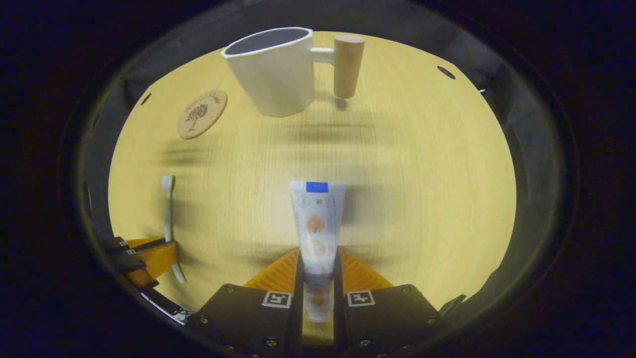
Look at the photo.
how far is the white cup at column 273, row 69 from the white toothpaste tube at column 317, row 219 in real life
[A] 13.5 centimetres
[B] 7.4 centimetres
A
I want to know how far the white cup at column 273, row 69 is from the camera.
[A] 6.3 centimetres
[B] 8.9 centimetres
B
Which of these is closer to the viewer: the spot at pixel column 372, row 136 or the white toothpaste tube at column 317, row 219?
[A] the white toothpaste tube at column 317, row 219
[B] the spot at pixel column 372, row 136
A
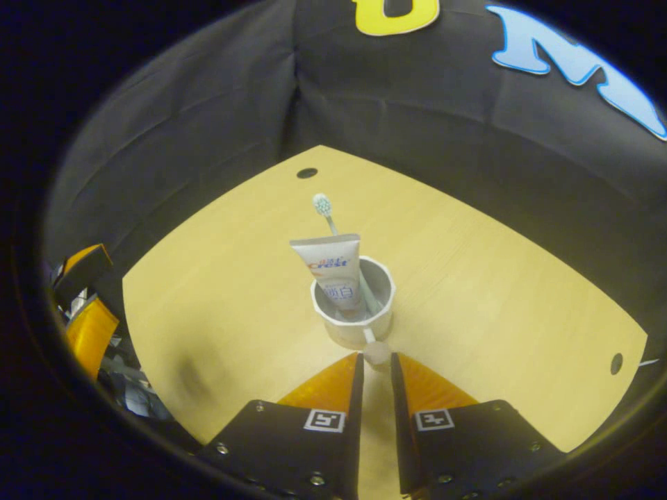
how far is the spot at pixel column 440, row 228 from the spot at pixel column 386, row 139 in real life
[A] 55.2 centimetres
[B] 83.7 centimetres
[C] 24.0 centimetres
[D] 36.4 centimetres
D
I want to know how far the table at column 488, row 278 is from the camera.
[A] 71.3 centimetres
[B] 32.9 centimetres
[C] 154.5 centimetres
B
Which of these is closer to the viewer: the spot at pixel column 429, row 123 or the spot at pixel column 300, row 318?
[A] the spot at pixel column 429, row 123
[B] the spot at pixel column 300, row 318
B
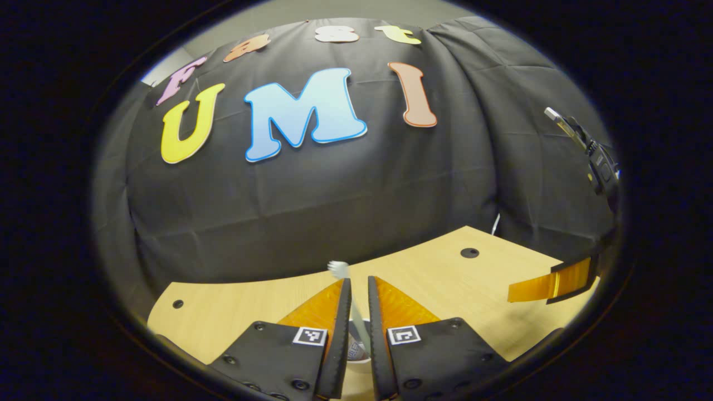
how far is the spot at pixel column 488, row 282 from the spot at pixel column 413, row 238 in real life
[A] 41.2 centimetres
[B] 23.2 centimetres
A
I want to know how far the spot at pixel column 455, row 166 is from the camera.
[A] 8.7 centimetres
[B] 34.4 centimetres
[C] 17.3 centimetres
[D] 68.5 centimetres
D
Which of these is closer to the viewer: the spot at pixel column 413, row 238 or the spot at pixel column 488, row 282?
[A] the spot at pixel column 488, row 282
[B] the spot at pixel column 413, row 238
A
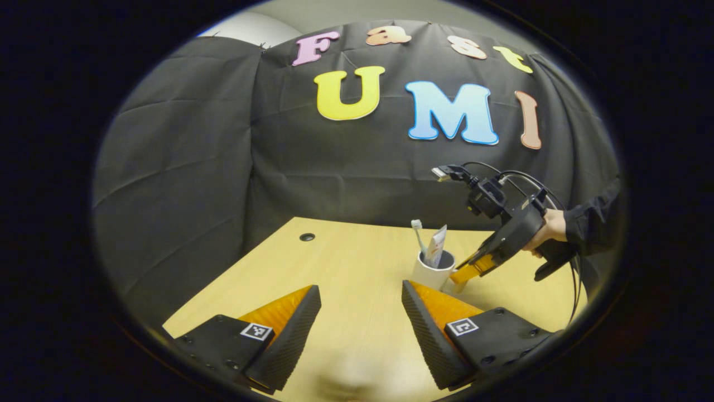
how far is the spot at pixel column 385, row 85 from the light wooden desk at column 346, row 262 in real life
[A] 308.5 centimetres
[B] 84.6 centimetres
[C] 44.3 centimetres
[D] 161.5 centimetres
B
I want to know how far the light wooden desk at column 346, row 262 is from the camera.
[A] 51.5 centimetres
[B] 112.5 centimetres
A
